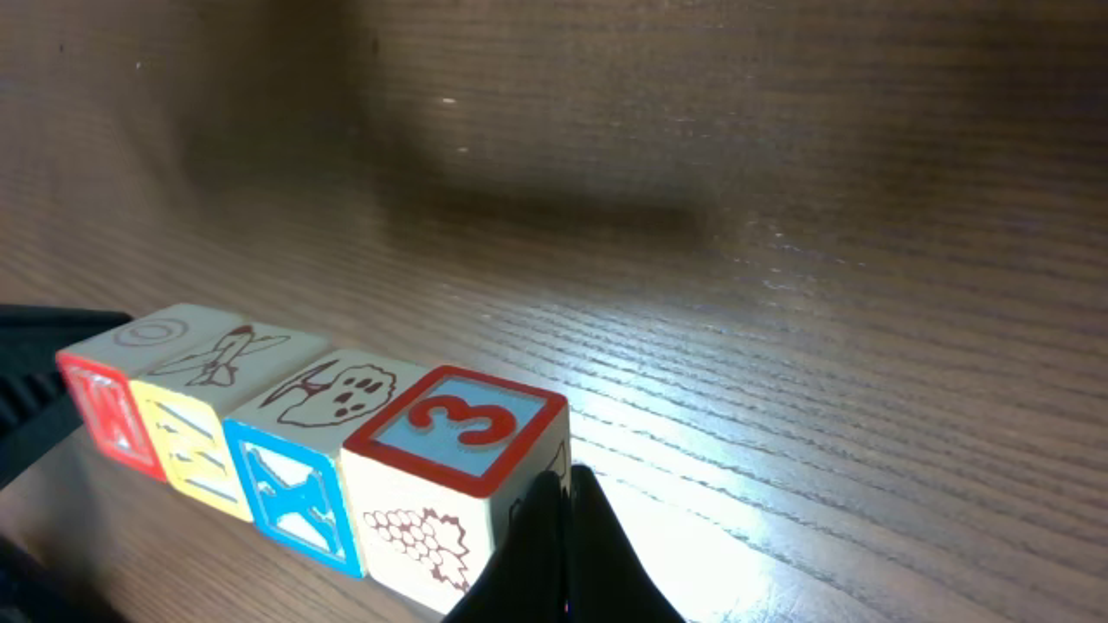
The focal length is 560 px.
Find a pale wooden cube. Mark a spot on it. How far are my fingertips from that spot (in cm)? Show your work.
Where the fingertips would meet: at (547, 515), depth ≈ 9.5 cm
Pale wooden cube: at (447, 456), depth ≈ 9.3 cm
Ahead = object depth - fingertip depth = 9.3 - 9.5 = -0.2 cm
Right of the fingertips ≈ -1.7 cm
Down from the fingertips ≈ -1.0 cm
Total distance = √(ahead² + right² + down²) = √((-0.2)² + (-1.7)² + (-1.0)²) = 2.0 cm
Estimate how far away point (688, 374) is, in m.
0.173
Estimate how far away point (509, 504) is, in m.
0.090
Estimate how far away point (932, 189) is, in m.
0.140
